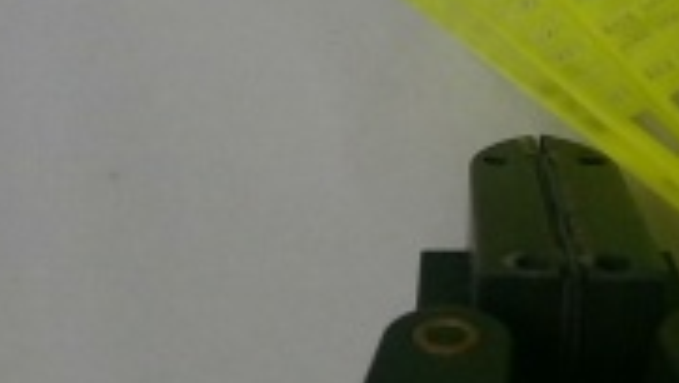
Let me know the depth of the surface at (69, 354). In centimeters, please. approximately 12.9 centimeters
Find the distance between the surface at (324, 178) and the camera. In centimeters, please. approximately 12.5 centimeters
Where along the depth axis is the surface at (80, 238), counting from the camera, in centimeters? approximately 13.4 centimeters
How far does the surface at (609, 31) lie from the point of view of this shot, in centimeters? approximately 9.0 centimeters
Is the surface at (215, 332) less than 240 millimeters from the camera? yes
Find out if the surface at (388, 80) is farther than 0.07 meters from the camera yes
